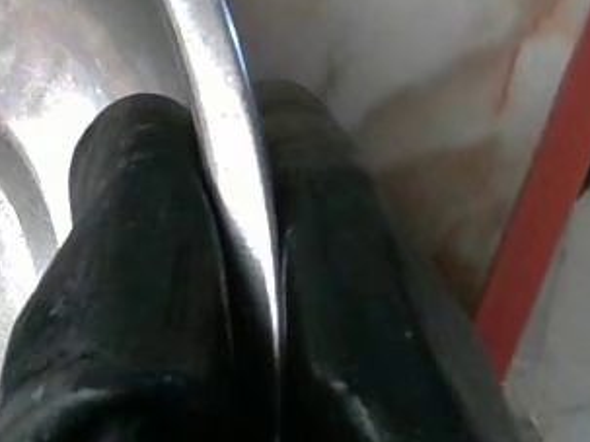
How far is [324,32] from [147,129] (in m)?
0.06

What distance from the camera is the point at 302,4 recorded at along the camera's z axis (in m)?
0.13

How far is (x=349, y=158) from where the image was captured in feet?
0.24

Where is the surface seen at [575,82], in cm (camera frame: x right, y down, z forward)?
(3.6, -1.8, 10.6)

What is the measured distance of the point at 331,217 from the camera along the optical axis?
0.07 meters

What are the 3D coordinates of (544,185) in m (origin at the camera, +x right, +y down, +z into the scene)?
(0.032, -0.005, 0.105)

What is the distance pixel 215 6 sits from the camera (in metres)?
0.07

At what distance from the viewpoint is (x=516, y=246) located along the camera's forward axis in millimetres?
105

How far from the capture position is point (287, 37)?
0.13 metres

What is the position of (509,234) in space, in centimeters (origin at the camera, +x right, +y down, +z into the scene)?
(2.7, 0.2, 10.4)

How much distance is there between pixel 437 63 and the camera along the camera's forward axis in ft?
0.37

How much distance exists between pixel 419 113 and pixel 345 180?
0.158ft

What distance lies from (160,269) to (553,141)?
0.07m

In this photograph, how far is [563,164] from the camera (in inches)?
4.15

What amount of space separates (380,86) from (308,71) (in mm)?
14

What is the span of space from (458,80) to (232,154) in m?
0.05

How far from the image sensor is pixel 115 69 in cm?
11.2
